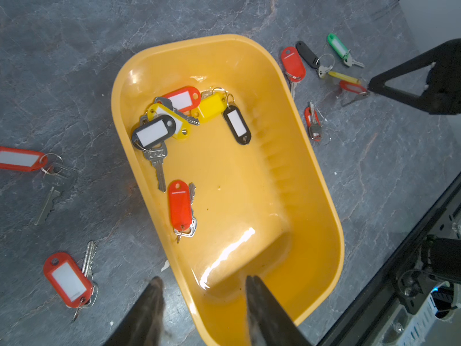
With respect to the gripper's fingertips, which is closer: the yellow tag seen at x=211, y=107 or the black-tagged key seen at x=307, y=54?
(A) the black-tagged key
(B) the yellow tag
B
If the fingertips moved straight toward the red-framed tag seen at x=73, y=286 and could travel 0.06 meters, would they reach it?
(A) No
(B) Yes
A
